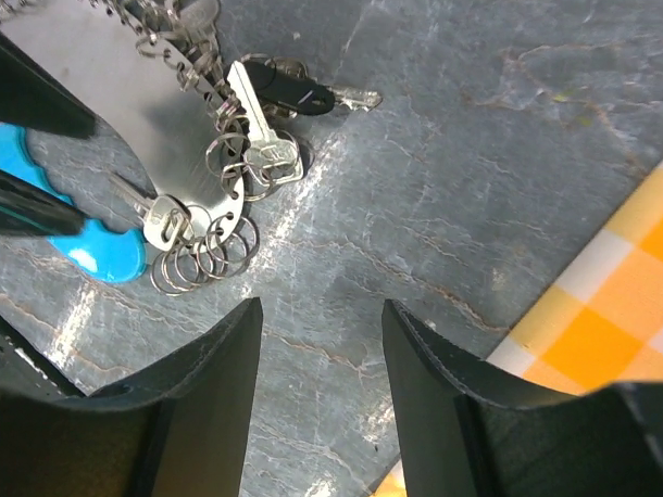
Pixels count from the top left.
the black key at 297,93 distance from lens: 17.1 centimeters
the spot at 100,241 distance from lens: 21.2 centimeters
the silver key at 253,118 distance from lens: 17.0 centimeters
the spot at 345,259 distance from lens: 18.4 centimeters
the spot at 291,119 distance from lens: 18.4 centimeters
the spot at 96,191 distance from lens: 21.6 centimeters
depth at the spot at 257,260: 19.5 centimeters
